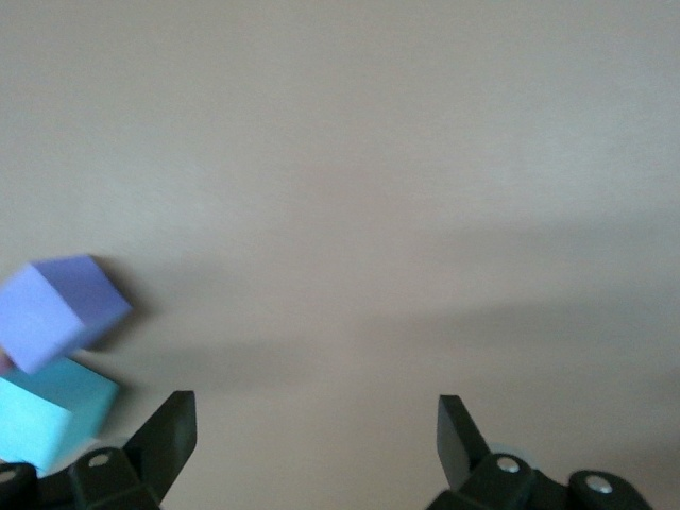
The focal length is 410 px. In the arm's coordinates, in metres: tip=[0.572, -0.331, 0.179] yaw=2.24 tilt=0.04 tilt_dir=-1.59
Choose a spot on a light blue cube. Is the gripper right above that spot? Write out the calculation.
Light blue cube: at (55, 408)
Where the gripper would land: (338, 319)
Offset right in the image ≈ -0.211 m
Offset up in the image ≈ -0.054 m
Image right, in the arm's axes = (cos(yaw), sin(yaw)) = (cos(2.24), sin(2.24)) = (-0.620, 0.784)
Image up, in the arm's axes = (-sin(yaw), cos(yaw)) = (-0.784, -0.620)
Move = offset right * image right + offset up * image up = -0.211 * (-0.620, 0.784) + (-0.054) * (-0.784, -0.620) = (0.173, -0.132) m
Target = tip + move = (0.572, -0.331) + (0.173, -0.132) = (0.745, -0.463) m
Distance to move = sqrt(0.173^2 + (-0.132)^2) = 0.218 m
Lined up (within 0.02 m)? 0.218 >= 0.02, so no
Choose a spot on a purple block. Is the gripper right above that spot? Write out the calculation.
Purple block: at (60, 303)
Where the gripper would land: (338, 319)
Offset right in the image ≈ -0.200 m
Offset up in the image ≈ 0.027 m
Image right, in the arm's axes = (cos(yaw), sin(yaw)) = (cos(2.24), sin(2.24)) = (-0.620, 0.784)
Image up, in the arm's axes = (-sin(yaw), cos(yaw)) = (-0.784, -0.620)
Move = offset right * image right + offset up * image up = -0.200 * (-0.620, 0.784) + 0.027 * (-0.784, -0.620) = (0.103, -0.174) m
Target = tip + move = (0.572, -0.331) + (0.103, -0.174) = (0.675, -0.505) m
Distance to move = sqrt(0.103^2 + (-0.174)^2) = 0.202 m
Lined up (within 0.02 m)? 0.202 >= 0.02, so no
